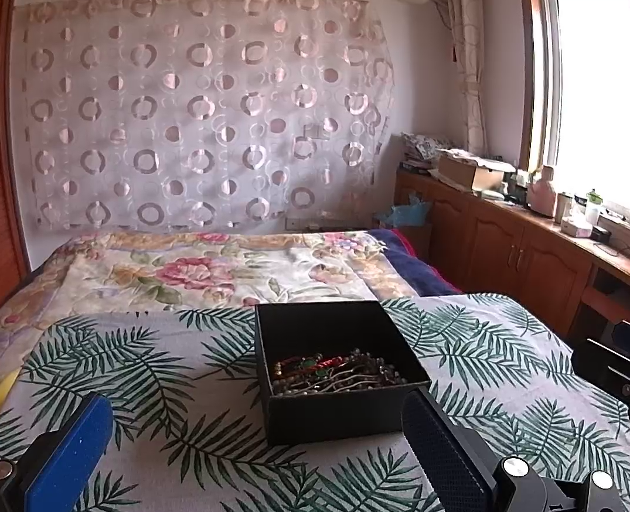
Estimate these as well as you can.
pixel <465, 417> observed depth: 0.29 metres
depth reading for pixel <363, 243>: 1.55 metres
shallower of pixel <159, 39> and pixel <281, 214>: pixel <159, 39>
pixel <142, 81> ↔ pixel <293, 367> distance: 1.99 metres
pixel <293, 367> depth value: 0.33 metres
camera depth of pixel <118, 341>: 0.35 metres
